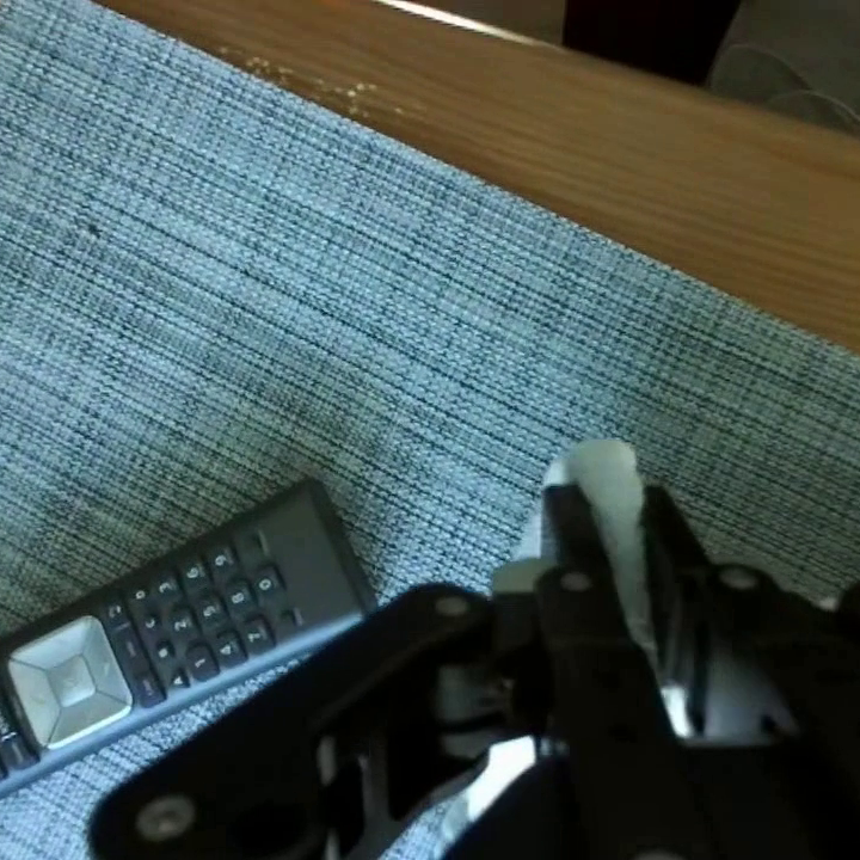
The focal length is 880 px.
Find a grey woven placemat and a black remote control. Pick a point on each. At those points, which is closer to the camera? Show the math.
Grey woven placemat: at (214, 300), depth ≈ 31.5 cm
Black remote control: at (251, 595), depth ≈ 27.8 cm
Comparison: 27.8 < 31.5
Closer to the camera: black remote control
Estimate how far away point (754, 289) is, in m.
0.299
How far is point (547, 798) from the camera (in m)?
0.088
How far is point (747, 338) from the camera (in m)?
0.297
